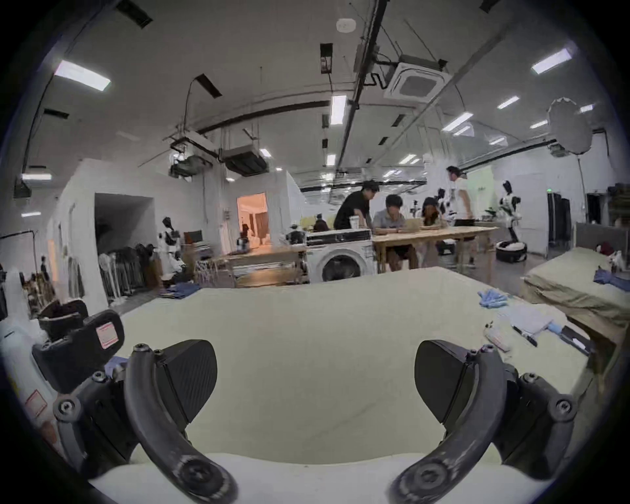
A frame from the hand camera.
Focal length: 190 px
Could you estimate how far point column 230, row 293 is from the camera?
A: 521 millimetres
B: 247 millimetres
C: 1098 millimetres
C: 1098 millimetres
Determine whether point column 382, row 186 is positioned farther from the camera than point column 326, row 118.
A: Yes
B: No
A: Yes
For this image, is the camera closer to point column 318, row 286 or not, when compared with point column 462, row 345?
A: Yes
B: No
B: No
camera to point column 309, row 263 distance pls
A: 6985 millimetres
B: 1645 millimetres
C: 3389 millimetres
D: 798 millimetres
B: 1645 millimetres
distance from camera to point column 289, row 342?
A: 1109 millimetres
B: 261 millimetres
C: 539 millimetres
C: 539 millimetres
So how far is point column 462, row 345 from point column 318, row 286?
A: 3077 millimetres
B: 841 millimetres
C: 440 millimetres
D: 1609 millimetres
B: 841 millimetres
